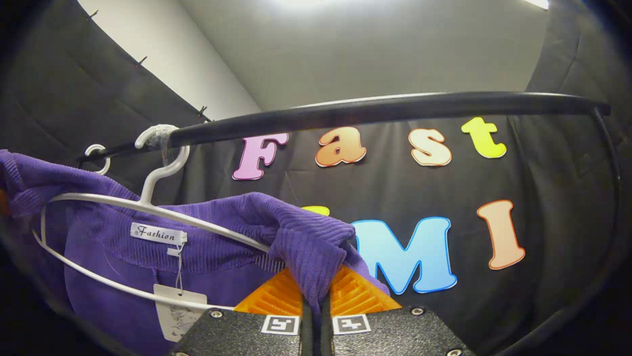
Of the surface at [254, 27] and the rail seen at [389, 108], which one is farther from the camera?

the surface at [254, 27]

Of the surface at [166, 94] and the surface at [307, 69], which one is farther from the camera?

the surface at [307, 69]

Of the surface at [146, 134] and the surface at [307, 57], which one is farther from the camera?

the surface at [307, 57]

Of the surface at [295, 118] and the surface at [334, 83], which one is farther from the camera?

the surface at [334, 83]

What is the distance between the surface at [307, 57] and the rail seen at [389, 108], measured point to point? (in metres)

roughly 2.25 metres

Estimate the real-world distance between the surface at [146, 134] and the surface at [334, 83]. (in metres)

roughly 2.38 metres

